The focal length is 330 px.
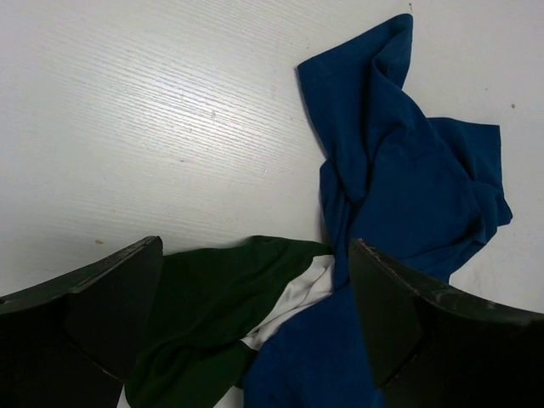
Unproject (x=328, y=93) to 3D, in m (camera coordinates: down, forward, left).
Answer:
(-0.115, 0.336, -0.063)

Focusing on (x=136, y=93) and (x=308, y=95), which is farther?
(x=308, y=95)

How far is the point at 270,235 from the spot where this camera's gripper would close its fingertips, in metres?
0.193

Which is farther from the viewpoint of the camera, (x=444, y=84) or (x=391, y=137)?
(x=444, y=84)

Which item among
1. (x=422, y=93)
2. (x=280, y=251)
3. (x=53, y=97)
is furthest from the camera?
(x=422, y=93)

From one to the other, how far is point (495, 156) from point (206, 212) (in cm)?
37.7

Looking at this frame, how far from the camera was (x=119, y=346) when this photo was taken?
0.353 ft

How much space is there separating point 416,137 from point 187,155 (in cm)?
24.6

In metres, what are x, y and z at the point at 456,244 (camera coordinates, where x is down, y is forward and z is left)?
(0.044, 0.389, -0.223)

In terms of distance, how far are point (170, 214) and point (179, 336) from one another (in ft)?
0.355

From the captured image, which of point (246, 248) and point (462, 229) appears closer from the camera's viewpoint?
point (246, 248)

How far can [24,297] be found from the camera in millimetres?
80

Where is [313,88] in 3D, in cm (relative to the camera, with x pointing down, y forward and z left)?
(-11.8, 33.3, -4.8)

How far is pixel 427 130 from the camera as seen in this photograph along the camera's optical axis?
0.367m

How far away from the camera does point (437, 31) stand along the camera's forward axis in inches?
15.22

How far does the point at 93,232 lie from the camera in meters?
0.286

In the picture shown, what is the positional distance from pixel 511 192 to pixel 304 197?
0.320 metres

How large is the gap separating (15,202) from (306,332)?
27.6cm

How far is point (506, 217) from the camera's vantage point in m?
0.419

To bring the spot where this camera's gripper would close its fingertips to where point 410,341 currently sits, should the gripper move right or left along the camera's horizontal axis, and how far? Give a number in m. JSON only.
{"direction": "right", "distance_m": 0.042}

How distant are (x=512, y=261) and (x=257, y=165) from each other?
40.7 cm

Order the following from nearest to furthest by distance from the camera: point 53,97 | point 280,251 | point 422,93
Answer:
point 53,97, point 280,251, point 422,93

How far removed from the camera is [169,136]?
29.9 centimetres

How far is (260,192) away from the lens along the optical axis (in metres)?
0.333

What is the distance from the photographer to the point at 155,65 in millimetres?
289

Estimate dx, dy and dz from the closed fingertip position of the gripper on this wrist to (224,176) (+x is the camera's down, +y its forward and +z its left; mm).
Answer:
(-46, 170, 34)

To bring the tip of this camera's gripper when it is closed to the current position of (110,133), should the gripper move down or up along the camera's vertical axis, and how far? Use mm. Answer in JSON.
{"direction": "up", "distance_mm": 80}
